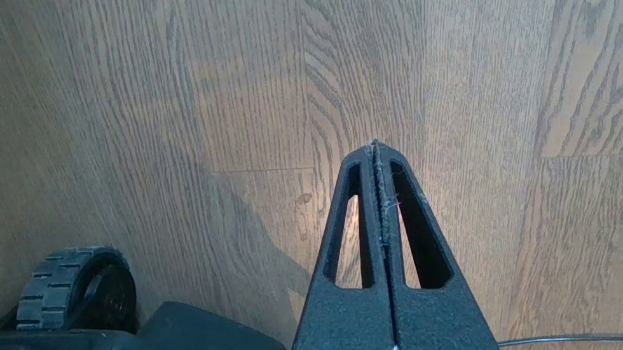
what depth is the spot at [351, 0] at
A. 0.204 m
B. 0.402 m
B. 0.402 m
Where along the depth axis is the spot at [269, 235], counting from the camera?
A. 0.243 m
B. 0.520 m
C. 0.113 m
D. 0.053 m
B. 0.520 m
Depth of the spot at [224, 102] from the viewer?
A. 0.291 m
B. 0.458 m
B. 0.458 m
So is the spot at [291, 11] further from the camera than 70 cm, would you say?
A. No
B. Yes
A. No
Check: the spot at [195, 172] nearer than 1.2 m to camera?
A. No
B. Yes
B. Yes
